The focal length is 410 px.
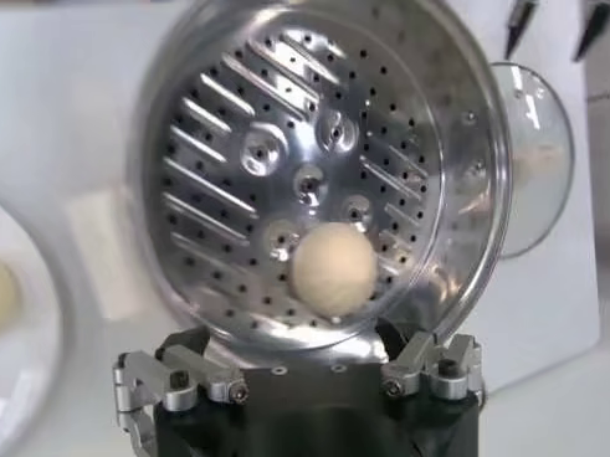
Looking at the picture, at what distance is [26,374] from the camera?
15.30 inches

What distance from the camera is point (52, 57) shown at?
1.268 ft

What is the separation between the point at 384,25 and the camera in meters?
0.35

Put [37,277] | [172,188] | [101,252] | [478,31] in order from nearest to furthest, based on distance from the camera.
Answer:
[101,252] < [172,188] < [37,277] < [478,31]

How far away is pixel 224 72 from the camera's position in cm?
31.2

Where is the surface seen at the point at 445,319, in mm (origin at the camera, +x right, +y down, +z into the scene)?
(113, 74, 341)

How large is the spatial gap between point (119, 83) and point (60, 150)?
9.3 centimetres

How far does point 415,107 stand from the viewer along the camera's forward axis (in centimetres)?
39.4

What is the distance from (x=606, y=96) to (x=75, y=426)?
1.21 m

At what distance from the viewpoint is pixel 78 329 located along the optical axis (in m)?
0.42

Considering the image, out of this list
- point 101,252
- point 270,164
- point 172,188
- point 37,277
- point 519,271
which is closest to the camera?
point 101,252

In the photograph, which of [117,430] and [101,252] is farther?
[117,430]

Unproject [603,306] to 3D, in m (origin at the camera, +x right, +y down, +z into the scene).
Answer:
(0.615, 0.161, 0.887)

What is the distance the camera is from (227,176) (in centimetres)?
32.3

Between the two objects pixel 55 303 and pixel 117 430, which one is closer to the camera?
pixel 55 303

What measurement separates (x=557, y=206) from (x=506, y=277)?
143 millimetres

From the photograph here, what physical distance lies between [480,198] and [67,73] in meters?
0.41

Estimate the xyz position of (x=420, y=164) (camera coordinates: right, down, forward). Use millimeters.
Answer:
(110, -61, 404)

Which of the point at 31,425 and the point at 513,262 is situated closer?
the point at 31,425

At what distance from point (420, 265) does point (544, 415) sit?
1.238 feet

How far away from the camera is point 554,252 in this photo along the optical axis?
699mm

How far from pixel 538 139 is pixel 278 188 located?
1.636 ft

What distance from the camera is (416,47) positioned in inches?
14.05
